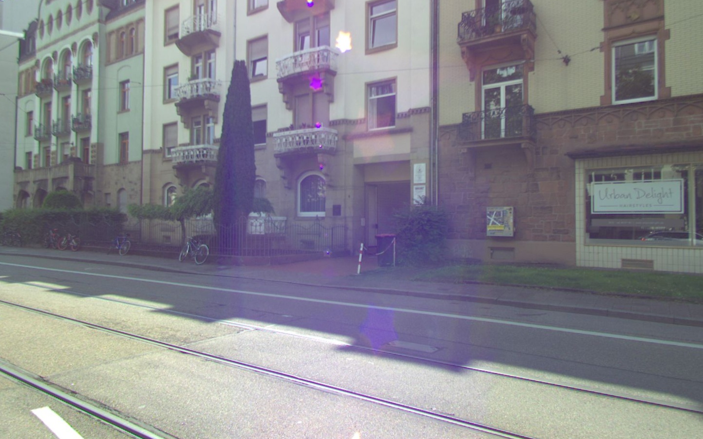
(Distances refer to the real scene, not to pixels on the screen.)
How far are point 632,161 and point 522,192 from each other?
3.33m

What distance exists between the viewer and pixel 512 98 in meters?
22.8

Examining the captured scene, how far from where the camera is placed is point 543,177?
16.8m

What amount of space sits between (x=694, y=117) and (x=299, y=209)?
1495cm

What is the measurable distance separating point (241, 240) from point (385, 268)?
5659mm

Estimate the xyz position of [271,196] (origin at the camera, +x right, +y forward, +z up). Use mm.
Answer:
(-3999, 23912, 1128)

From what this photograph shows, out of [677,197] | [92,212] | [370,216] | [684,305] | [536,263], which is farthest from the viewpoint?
[92,212]

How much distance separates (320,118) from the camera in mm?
21945

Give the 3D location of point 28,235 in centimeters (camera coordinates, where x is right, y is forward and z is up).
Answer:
(-1780, 2564, -89)

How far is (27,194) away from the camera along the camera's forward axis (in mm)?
34973

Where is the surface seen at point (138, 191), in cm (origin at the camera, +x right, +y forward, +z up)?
(-1368, 3024, 176)

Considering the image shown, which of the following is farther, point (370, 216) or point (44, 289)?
point (370, 216)

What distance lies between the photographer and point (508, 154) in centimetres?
1751

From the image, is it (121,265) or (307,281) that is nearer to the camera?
(307,281)

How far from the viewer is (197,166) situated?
25.1 meters

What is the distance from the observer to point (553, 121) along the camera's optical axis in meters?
16.7

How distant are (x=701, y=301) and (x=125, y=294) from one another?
11630 millimetres

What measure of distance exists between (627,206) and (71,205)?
27.5 metres

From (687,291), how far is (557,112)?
312 inches

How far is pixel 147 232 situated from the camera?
2913 cm

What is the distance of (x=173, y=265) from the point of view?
17.0 m

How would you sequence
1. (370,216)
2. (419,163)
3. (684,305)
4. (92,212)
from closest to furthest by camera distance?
(684,305) < (419,163) < (370,216) < (92,212)

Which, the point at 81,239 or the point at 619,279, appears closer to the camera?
the point at 619,279
